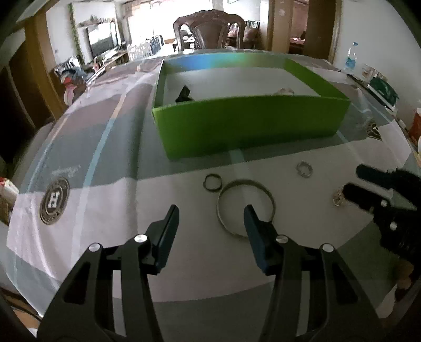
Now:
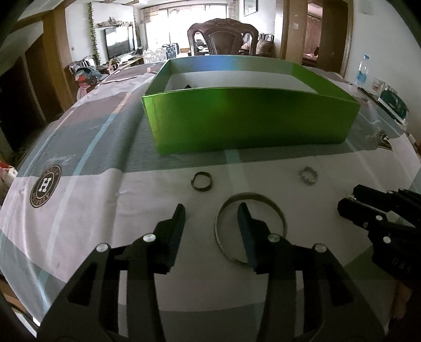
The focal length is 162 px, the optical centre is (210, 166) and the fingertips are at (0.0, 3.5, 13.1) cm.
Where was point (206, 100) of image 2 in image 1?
[212, 110]
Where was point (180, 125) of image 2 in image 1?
[188, 133]
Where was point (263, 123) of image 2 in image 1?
[263, 125]
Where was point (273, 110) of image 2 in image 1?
[272, 114]
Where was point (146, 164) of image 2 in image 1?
[158, 170]
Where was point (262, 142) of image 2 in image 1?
[262, 141]
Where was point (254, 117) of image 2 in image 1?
[255, 121]
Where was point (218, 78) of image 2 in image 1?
[214, 76]
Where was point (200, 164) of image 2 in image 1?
[209, 166]
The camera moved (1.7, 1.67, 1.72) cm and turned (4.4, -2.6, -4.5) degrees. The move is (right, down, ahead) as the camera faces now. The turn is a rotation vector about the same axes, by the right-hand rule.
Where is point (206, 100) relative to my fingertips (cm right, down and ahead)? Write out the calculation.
Match in image 1: (212, 110)
Lens distortion: small
With the camera's turn undone = (212, 110) rotated by (-4.4, 2.6, 4.5) degrees = (223, 124)
Parallax in y = 124 - 100 = 24 px
Pixels from centre = 124 - 166 = -42 px
Depth = (focal length * move down - pixels from centre * move ahead) / parallax = (162 * 1.67 - (-42) * 1.72) / 24 = (270.54 - (-72.24)) / 24 = 342.78 / 24 = 14.3 cm
Right of the camera: about -0.4 cm
Down from the camera: about -6.3 cm
From the fingertips = (right, down, depth) - fingertips = (-0.4, -6.3, 14.3) - (0.0, 3.5, 13.1) = (-0.4, -9.8, 1.2) cm
Would closing now pinch that exact spot? no
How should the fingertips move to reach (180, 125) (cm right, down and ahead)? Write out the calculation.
Match in image 1: (188, 133)
Lens distortion: small
With the camera's turn undone = (188, 133) rotated by (-4.4, 2.6, 4.5) degrees = (198, 145)
Parallax in y = 145 - 125 = 20 px
Pixels from centre = 145 - 166 = -21 px
Depth = (focal length * move down - pixels from centre * move ahead) / parallax = (162 * 1.67 - (-21) * 1.72) / 20 = (270.54 - (-36.12)) / 20 = 306.66 / 20 = 15.3 cm
Right of the camera: about -2.9 cm
Down from the camera: about -4.1 cm
From the fingertips = (right, down, depth) - fingertips = (-2.9, -4.1, 15.3) - (0.0, 3.5, 13.1) = (-2.9, -7.6, 2.2) cm
Would closing now pinch that exact spot? no
